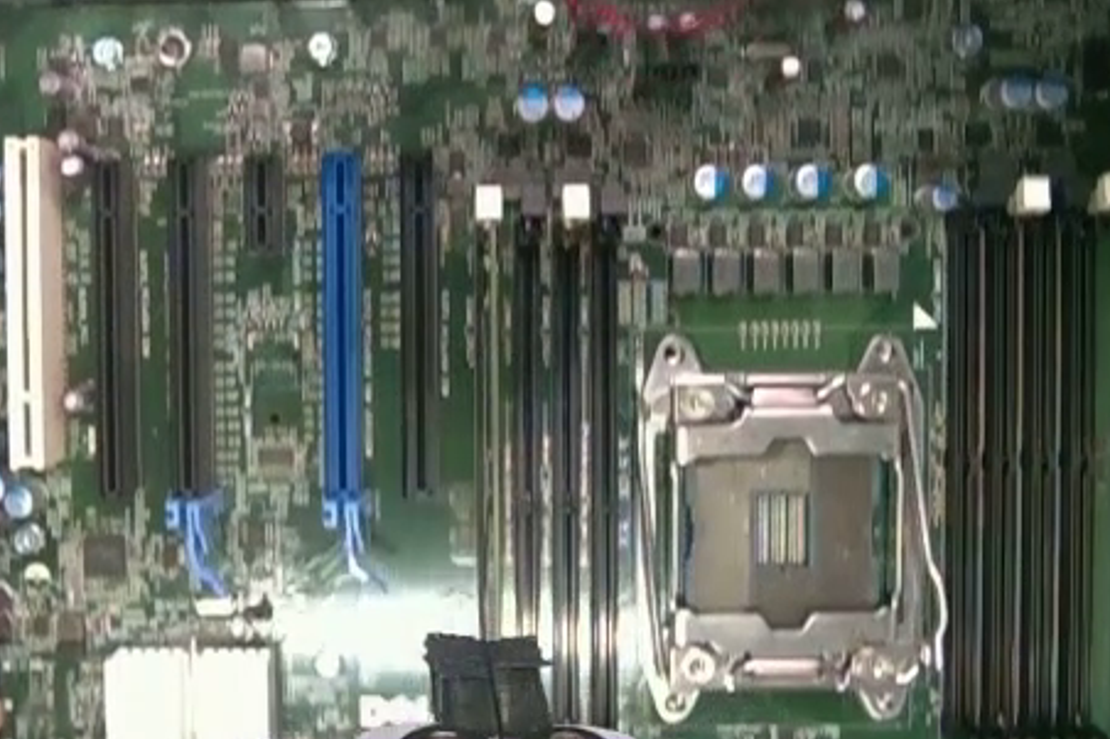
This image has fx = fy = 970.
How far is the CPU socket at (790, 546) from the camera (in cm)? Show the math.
Actual size ≈ 8.3 cm
Opposite edges: (790, 374), (790, 688)
Size in the image = 688 - 374 = 314 px
Depth = focal length * actual size / size in the image = 970 * 8.3 / 314 = 25.6 cm
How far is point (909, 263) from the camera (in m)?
0.256
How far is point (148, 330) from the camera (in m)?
0.263
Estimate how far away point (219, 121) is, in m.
0.261
